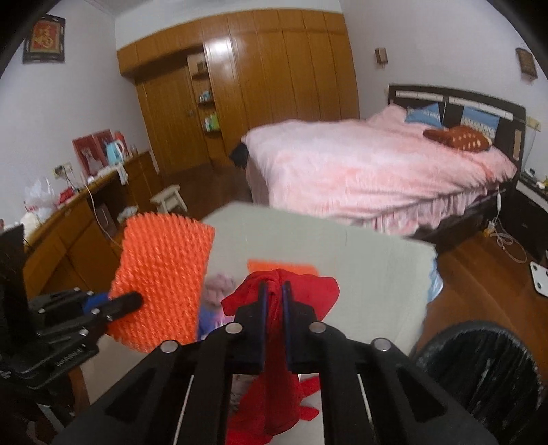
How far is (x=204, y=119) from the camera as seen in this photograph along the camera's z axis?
2799 mm

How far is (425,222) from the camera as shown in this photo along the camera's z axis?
0.737 m

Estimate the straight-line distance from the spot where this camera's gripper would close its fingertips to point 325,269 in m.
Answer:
0.250

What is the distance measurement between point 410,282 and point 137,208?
1.893m

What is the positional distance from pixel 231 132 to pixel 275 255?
2.902 meters

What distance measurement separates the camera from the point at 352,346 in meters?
0.067

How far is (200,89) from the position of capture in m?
2.525

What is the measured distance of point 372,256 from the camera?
1.192 feet

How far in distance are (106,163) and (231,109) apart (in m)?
1.860

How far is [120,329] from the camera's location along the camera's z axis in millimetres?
136

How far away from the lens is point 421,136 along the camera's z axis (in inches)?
46.87

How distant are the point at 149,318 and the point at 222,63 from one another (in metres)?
3.249

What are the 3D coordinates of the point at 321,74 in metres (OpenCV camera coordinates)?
(0.735, -2.490, 2.545)

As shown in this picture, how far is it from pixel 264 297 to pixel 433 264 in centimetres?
38.3

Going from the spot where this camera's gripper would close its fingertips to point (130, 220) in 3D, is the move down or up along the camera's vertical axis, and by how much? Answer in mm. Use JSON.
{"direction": "up", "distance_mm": 50}

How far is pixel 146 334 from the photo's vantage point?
14.6 cm

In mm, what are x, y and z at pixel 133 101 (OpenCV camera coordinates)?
(-2285, -2151, 2334)

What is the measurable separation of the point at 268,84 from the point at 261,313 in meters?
3.275

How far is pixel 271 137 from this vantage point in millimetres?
1355

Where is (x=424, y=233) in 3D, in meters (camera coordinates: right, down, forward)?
(0.645, 0.002, 0.737)

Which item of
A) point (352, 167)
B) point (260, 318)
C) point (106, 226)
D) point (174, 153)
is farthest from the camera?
point (174, 153)

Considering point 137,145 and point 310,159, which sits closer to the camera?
point 310,159

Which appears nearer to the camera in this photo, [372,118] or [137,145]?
[372,118]

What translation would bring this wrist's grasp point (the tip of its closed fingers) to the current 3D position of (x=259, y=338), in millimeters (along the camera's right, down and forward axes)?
(-7, 5, -54)

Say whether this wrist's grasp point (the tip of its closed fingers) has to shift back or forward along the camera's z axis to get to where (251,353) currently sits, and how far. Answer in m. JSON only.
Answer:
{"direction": "back", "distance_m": 0.061}

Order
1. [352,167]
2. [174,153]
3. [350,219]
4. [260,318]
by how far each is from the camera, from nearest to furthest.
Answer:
[260,318]
[350,219]
[352,167]
[174,153]

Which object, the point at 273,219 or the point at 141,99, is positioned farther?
the point at 141,99
